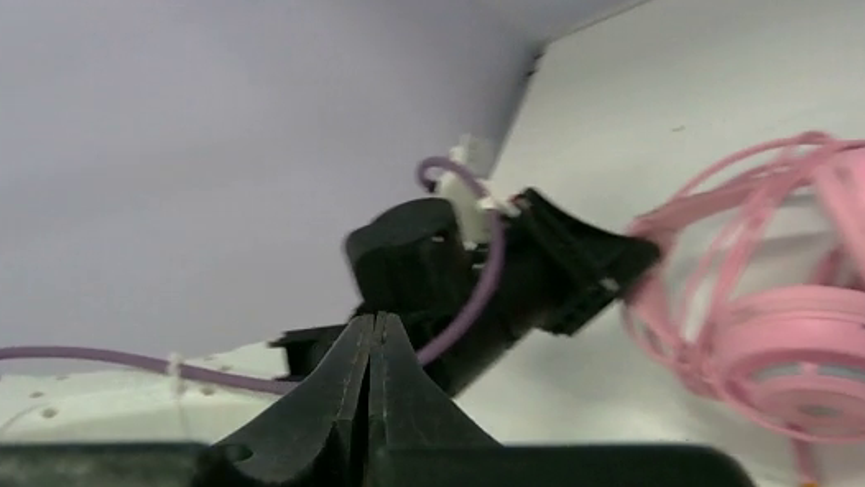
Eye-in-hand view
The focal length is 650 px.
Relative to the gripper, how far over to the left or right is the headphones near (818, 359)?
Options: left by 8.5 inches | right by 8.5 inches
right by 8.5 inches
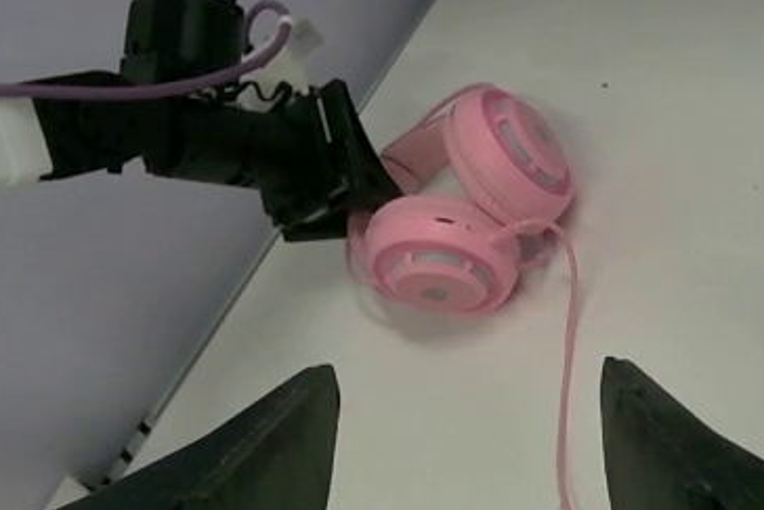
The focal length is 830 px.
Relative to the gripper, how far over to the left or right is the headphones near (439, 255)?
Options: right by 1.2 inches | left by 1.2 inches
left by 1.2 inches
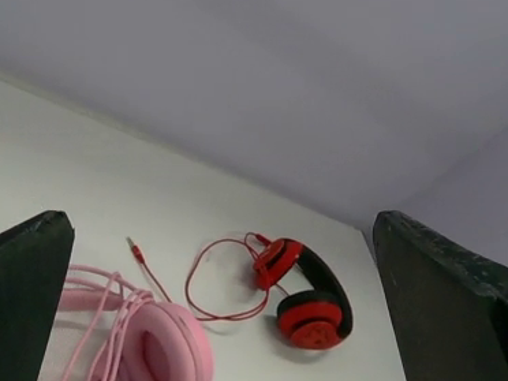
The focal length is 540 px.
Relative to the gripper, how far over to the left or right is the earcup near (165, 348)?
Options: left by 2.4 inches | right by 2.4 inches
left by 2.4 inches
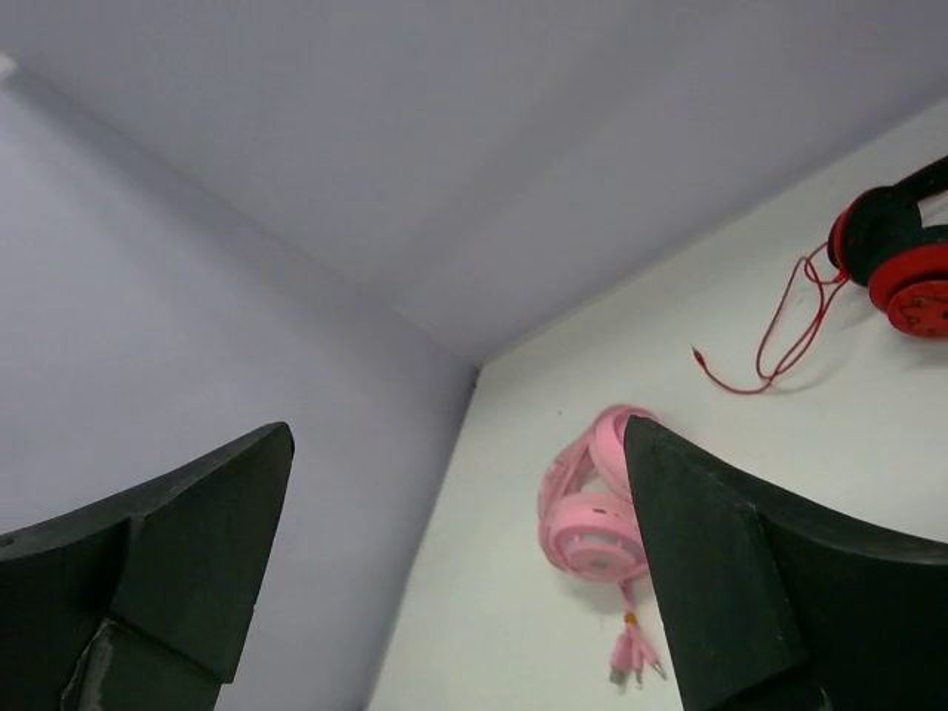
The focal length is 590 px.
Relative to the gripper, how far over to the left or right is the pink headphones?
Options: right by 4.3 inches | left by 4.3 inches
right by 4.3 inches
